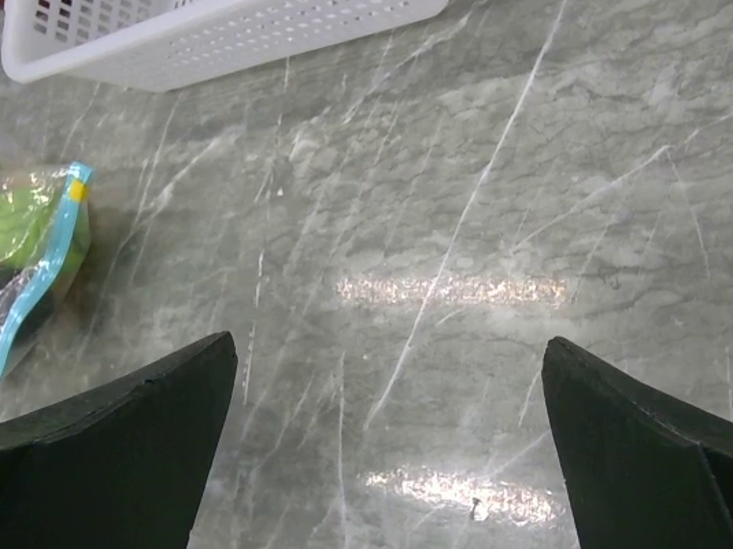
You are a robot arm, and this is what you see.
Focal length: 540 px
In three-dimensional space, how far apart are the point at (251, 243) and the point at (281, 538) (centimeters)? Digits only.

19.8

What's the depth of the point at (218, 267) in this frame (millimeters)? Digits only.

406

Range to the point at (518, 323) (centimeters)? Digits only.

28.1

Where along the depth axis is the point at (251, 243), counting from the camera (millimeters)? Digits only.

392

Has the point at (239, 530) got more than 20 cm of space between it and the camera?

Yes

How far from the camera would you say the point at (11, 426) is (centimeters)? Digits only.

8.9

